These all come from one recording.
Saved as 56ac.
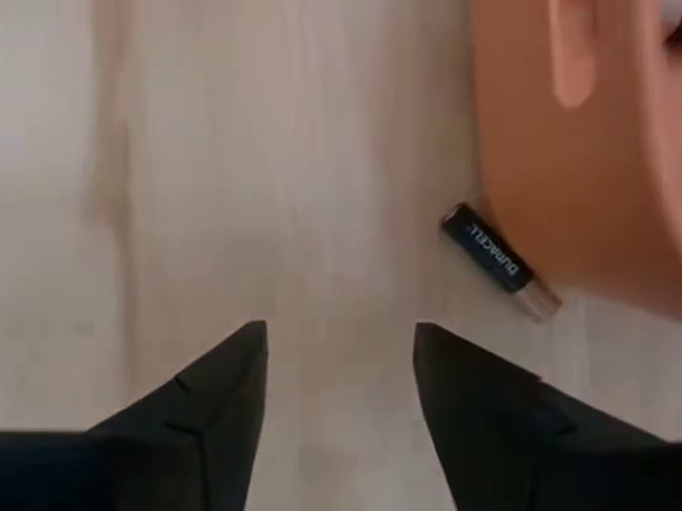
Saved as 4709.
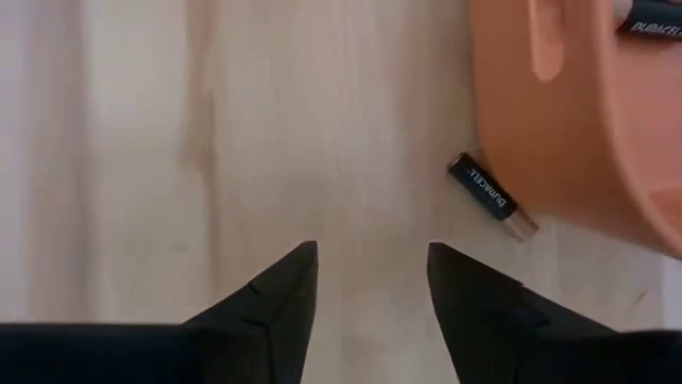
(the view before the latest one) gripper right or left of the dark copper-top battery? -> Left
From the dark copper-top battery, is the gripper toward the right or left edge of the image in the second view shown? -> Left
